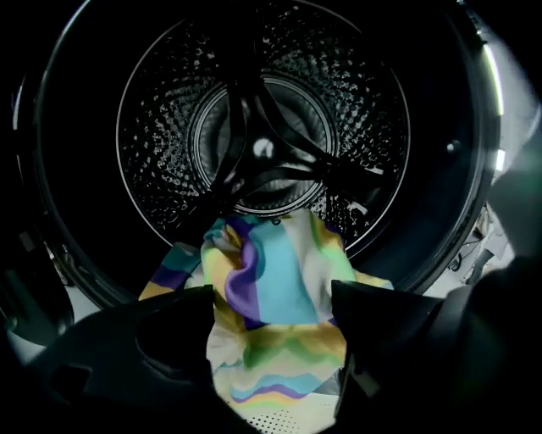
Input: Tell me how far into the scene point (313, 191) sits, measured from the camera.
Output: 47.1 cm
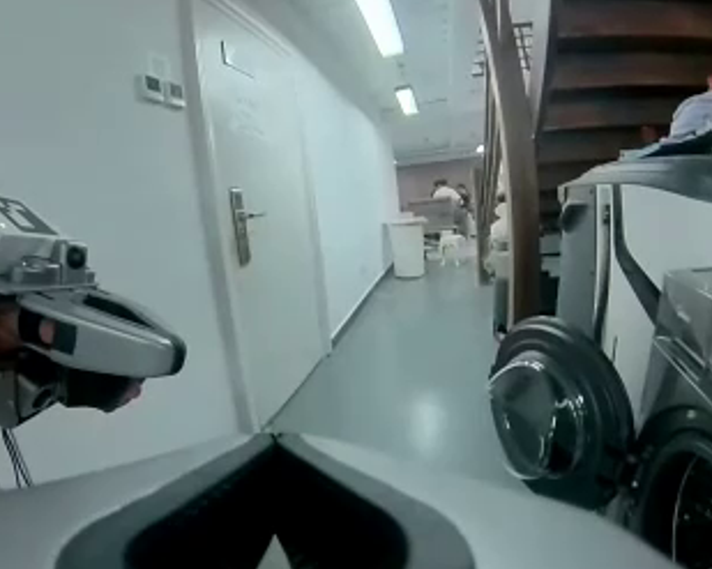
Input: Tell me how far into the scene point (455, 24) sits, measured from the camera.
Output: 272.8 cm
